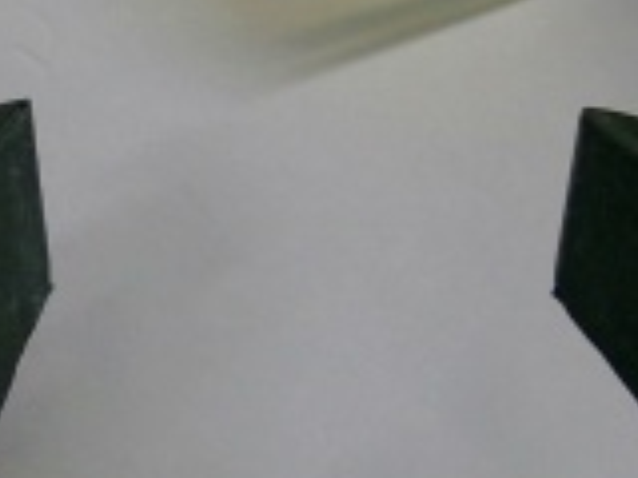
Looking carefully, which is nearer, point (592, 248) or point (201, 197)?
point (592, 248)

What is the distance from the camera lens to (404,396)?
172 millimetres

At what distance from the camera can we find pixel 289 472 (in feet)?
0.495

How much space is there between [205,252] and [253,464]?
3.9 centimetres

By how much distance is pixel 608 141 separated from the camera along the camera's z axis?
0.101 m

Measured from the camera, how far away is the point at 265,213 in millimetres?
174

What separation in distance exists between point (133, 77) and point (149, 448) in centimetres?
7.5

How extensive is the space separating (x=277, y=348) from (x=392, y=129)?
7.0 centimetres

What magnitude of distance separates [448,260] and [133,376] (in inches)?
3.21

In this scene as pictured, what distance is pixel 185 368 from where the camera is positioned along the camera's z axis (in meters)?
0.149

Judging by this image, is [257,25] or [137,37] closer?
[137,37]

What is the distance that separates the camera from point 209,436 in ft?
0.479

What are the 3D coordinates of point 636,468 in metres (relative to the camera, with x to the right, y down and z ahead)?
(0.068, 0.050, 0.198)

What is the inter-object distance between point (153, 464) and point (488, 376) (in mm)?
78

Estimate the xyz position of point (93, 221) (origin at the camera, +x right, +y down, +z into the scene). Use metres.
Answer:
(-0.040, -0.003, 0.152)

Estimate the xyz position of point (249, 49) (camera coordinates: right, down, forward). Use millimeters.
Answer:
(-16, -43, 193)

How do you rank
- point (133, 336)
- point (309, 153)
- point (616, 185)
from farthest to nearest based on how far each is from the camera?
point (309, 153) → point (133, 336) → point (616, 185)

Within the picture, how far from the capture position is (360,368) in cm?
16.9

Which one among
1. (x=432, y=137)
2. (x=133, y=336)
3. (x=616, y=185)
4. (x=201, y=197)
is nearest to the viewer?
(x=616, y=185)

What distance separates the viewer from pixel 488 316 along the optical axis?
0.639 feet

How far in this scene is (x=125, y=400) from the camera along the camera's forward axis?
140 mm

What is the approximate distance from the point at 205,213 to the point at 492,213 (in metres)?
0.078

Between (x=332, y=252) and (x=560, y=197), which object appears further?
(x=560, y=197)
